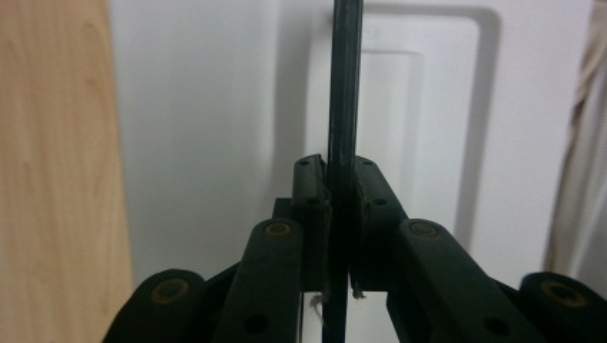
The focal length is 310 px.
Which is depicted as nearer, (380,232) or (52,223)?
(380,232)

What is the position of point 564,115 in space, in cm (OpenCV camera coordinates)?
(9.9, -2.1, 11.6)

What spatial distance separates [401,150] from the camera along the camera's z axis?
124 mm

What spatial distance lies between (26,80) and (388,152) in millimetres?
294

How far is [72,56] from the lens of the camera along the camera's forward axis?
0.246 m

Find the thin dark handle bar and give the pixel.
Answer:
(342, 107)

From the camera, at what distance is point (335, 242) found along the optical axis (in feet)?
0.291

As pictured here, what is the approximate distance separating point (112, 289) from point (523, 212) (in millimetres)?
326

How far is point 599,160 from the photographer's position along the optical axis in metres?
0.267

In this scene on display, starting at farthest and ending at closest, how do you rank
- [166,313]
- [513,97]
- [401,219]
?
[513,97] > [401,219] > [166,313]

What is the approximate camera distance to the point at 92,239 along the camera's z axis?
0.277 m

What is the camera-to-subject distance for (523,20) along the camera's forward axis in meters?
0.110

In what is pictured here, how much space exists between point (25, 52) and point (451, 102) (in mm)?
313

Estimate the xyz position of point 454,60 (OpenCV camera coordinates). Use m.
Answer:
(0.057, -0.041, 0.115)

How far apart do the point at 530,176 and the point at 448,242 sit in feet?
0.263

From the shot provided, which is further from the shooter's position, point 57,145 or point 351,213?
point 57,145

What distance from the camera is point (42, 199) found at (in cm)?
26.9

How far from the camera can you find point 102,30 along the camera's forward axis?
0.243m
